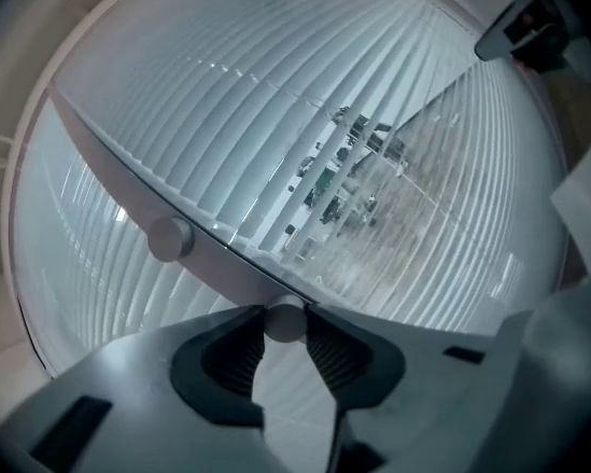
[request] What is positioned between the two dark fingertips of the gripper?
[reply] A round, grey knob-like object is between the two dark fingertips.
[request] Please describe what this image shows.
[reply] The image shows a wide-angle view of a gripper with dark, ridged fingertips at a round grey knob on a pale band, with glossy, striped panels on either side and a cluttered area visible among the stripes.
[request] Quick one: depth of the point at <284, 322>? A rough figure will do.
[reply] approx. 10cm
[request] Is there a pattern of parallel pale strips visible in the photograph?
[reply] Yes, there is.
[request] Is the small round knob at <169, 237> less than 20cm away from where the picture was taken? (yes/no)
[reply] yes
